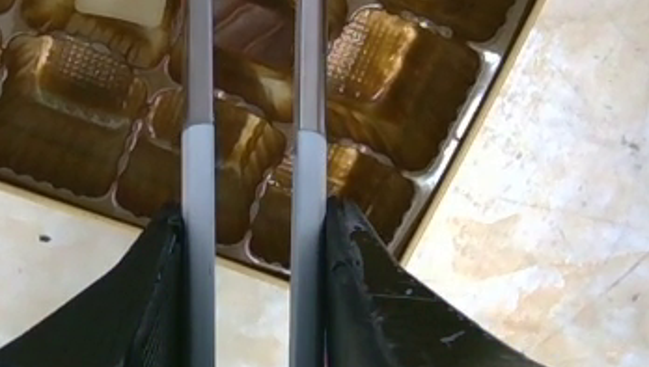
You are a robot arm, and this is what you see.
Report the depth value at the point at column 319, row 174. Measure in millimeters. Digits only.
132
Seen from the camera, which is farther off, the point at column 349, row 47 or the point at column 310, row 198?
point at column 349, row 47
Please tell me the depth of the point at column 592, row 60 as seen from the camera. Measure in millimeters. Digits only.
299
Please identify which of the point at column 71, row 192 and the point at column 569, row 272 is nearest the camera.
point at column 71, row 192
